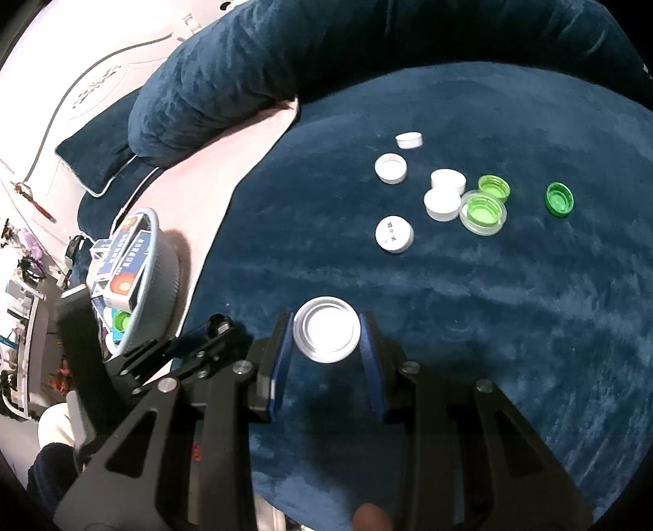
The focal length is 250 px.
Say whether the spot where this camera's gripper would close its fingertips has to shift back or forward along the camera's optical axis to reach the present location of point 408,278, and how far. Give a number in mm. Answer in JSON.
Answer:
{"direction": "forward", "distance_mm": 48}

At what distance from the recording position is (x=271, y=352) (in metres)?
0.090

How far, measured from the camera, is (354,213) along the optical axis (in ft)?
0.719

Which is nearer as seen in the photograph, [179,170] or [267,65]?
[267,65]

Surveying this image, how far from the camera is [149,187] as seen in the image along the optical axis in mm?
539

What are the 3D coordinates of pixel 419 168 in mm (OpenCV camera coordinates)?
(90, -98, 219)

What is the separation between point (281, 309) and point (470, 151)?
0.788 ft

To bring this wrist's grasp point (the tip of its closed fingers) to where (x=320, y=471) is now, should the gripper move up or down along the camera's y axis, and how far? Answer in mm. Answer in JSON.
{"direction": "down", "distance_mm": 107}

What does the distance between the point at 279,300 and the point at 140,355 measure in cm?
13.0

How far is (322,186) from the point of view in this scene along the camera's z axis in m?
0.259

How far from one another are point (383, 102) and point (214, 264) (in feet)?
1.104

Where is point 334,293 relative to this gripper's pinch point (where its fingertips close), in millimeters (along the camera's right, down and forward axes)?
(4, -17, 65)

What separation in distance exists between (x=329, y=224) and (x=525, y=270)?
0.171m

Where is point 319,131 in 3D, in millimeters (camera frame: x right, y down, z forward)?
(-12, -207, 337)

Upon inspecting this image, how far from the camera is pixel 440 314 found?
0.517 feet

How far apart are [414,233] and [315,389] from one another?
5.58 inches

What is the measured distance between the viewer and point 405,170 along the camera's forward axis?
0.212m

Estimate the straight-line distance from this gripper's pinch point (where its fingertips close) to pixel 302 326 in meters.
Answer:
0.020

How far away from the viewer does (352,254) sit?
202 millimetres

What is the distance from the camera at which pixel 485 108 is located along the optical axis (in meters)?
0.228

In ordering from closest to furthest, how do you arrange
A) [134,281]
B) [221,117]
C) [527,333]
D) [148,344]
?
[527,333], [148,344], [134,281], [221,117]

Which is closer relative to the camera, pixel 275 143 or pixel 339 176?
pixel 339 176

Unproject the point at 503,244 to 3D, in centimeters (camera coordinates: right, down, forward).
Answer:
(13.4, -1.8, 15.5)

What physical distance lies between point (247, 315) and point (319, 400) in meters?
0.103

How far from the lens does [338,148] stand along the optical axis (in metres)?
0.290

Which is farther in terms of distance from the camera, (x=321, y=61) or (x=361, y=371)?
(x=321, y=61)

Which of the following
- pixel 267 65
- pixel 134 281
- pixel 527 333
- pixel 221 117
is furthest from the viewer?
pixel 221 117
